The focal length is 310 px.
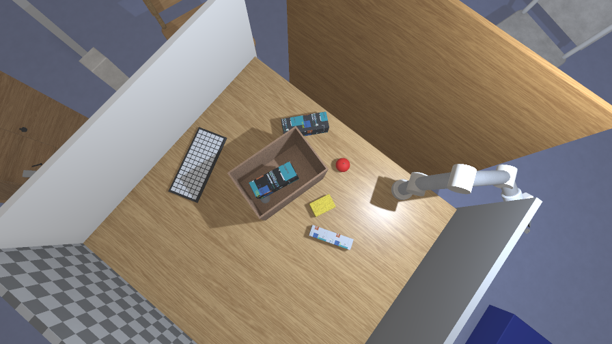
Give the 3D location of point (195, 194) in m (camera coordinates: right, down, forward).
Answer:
(-0.459, 0.095, 1.275)

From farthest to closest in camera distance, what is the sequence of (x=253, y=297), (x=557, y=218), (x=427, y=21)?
(x=557, y=218), (x=253, y=297), (x=427, y=21)

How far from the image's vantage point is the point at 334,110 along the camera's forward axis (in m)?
2.013

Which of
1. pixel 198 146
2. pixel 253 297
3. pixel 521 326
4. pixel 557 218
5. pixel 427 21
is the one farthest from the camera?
pixel 557 218

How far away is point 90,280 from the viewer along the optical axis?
106.1cm

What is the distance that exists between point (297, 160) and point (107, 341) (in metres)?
0.873

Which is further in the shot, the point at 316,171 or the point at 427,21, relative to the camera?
the point at 316,171

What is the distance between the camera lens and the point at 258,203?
1.289 meters

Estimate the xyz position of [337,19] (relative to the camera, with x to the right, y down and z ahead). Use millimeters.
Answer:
(128, -613, 1238)

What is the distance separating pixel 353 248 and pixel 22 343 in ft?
7.270

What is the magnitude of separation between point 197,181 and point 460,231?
1056 mm

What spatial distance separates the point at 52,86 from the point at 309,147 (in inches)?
87.74

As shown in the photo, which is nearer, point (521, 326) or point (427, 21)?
point (427, 21)

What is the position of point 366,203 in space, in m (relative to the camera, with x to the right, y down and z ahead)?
(0.257, 0.135, 1.308)

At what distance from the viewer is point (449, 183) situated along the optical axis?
0.919 meters

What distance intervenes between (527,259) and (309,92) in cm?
189.6

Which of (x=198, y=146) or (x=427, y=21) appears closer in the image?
(x=427, y=21)

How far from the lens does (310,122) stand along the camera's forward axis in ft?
4.244

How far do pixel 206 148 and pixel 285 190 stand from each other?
38.1 centimetres

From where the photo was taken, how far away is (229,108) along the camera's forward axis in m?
1.363

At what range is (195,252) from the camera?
124.7 centimetres

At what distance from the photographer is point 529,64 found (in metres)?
0.853

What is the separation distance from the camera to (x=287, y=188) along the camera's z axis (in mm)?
1305
